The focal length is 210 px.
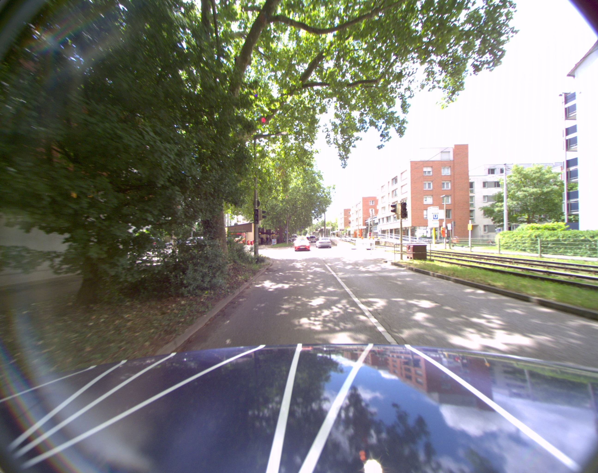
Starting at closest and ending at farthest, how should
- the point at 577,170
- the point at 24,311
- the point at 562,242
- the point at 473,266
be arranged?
the point at 24,311 → the point at 473,266 → the point at 562,242 → the point at 577,170

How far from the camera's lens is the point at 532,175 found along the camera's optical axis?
31425 mm

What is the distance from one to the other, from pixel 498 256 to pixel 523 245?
2787mm

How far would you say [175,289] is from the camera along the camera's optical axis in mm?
4939

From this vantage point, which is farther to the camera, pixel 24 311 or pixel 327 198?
pixel 327 198

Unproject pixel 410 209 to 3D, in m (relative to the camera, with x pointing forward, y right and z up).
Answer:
(40.71, 21.44, 5.71)

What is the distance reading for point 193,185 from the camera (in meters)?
4.09

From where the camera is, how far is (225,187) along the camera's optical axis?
5.17 metres

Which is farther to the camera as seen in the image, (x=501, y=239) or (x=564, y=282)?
(x=501, y=239)

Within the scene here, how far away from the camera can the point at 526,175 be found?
3219 cm

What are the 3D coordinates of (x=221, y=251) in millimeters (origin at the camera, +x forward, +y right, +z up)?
(7217, -2699, -421)

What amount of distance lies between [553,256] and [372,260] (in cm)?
1090

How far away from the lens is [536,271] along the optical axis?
30.1ft

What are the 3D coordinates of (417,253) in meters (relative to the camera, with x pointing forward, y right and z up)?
(11.08, 6.19, -0.75)

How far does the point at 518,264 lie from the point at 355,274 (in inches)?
350

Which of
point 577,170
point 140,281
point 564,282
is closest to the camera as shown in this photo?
point 140,281

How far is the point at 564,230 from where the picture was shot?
15.2 metres

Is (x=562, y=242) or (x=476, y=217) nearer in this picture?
(x=562, y=242)

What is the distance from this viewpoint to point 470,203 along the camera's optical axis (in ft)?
131

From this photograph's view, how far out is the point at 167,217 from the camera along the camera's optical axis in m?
3.78

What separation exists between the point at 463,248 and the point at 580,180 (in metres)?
9.54

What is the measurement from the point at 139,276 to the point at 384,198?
188 ft

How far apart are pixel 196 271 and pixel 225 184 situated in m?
2.39
